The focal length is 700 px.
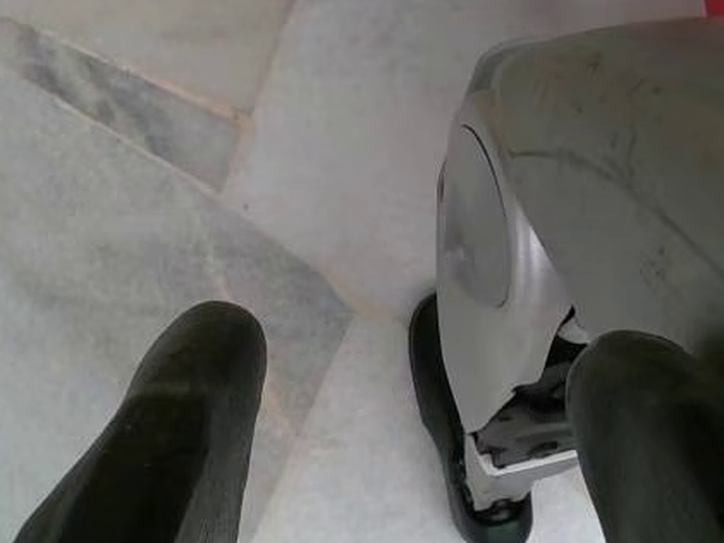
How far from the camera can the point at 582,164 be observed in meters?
0.144

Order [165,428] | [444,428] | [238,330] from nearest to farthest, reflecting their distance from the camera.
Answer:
[165,428]
[238,330]
[444,428]

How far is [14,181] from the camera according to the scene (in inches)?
21.57

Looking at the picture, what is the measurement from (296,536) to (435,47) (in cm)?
39.5

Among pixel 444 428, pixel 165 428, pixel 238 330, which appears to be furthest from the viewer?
pixel 444 428

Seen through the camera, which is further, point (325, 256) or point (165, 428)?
point (325, 256)

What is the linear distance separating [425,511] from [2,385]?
35.1cm

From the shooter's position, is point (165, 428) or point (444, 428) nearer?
point (165, 428)

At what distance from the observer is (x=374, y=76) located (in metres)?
0.538

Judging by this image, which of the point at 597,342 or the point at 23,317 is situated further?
the point at 23,317

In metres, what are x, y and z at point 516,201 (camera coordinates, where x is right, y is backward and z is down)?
(0.043, -0.195, -0.019)

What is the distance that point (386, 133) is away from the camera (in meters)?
0.539

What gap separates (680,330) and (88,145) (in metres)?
0.520

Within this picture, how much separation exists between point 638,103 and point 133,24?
1.635 feet

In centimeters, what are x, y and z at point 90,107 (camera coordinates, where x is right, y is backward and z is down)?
(-20.8, -54.6, -12.5)

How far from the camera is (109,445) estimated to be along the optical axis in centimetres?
6.5

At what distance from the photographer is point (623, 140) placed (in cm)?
12.7

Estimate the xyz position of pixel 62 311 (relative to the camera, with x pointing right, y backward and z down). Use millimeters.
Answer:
(-235, -548, 33)

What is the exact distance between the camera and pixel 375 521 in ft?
1.771

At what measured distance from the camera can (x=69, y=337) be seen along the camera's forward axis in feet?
1.798

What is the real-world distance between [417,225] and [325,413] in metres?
0.162

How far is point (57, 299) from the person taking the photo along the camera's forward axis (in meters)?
0.548

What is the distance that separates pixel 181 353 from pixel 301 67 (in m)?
0.483
